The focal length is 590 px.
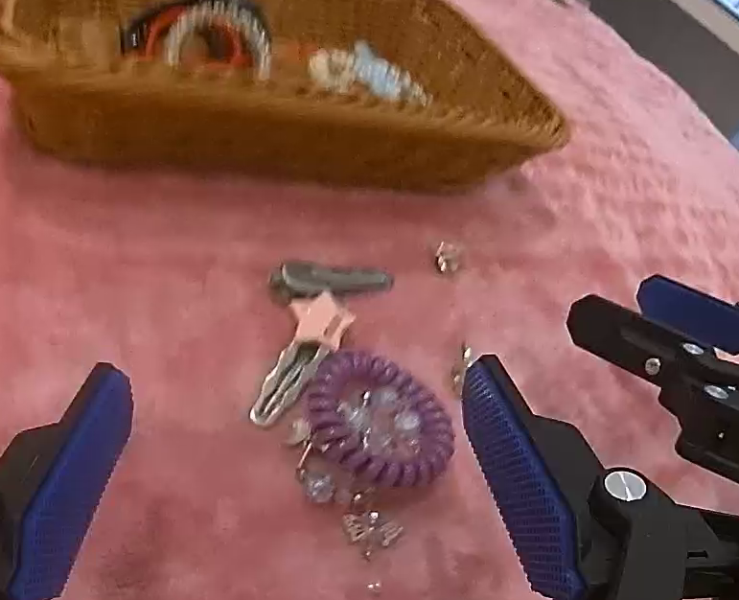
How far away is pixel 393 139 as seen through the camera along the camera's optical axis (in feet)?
0.81

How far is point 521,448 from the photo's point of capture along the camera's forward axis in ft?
0.31

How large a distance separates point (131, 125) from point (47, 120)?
1.34 inches

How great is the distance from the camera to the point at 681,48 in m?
1.60

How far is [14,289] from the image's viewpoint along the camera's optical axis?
169mm

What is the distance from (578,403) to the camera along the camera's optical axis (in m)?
0.25

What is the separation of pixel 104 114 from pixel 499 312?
0.19 meters

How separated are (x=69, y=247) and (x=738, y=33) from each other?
1610 mm

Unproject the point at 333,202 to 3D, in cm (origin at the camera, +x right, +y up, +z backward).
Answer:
(-1.7, 4.5, -27.0)

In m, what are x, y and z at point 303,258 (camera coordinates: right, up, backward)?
(-0.027, 0.017, -0.239)

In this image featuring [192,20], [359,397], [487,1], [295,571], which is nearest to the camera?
[295,571]

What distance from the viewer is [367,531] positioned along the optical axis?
0.565 ft

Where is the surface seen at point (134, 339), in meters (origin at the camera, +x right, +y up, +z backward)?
(-0.075, -0.014, -0.181)

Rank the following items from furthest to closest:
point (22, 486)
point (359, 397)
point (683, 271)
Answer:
point (683, 271), point (359, 397), point (22, 486)

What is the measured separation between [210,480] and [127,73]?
0.432 feet

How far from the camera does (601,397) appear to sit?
0.26 metres

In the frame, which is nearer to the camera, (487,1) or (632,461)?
(632,461)

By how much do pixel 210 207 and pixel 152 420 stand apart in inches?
3.97

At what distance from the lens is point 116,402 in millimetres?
106

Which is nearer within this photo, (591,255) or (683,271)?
(591,255)

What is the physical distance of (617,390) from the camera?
0.881 feet

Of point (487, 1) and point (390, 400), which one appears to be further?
point (487, 1)

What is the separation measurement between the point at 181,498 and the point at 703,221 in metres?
0.49
